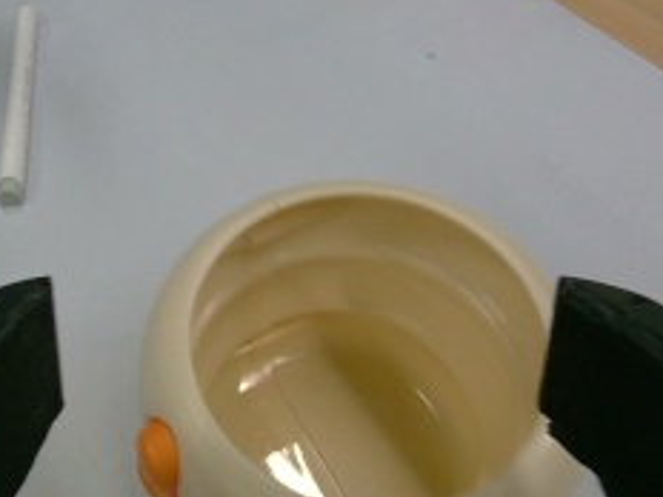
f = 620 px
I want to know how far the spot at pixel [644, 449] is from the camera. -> ~8.3 cm
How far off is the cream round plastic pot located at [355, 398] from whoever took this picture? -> ~22.1 cm
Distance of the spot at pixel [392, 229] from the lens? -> ~16.9 cm
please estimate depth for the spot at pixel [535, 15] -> ~38.2 cm
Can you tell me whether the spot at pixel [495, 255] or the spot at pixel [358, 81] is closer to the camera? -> The spot at pixel [495, 255]
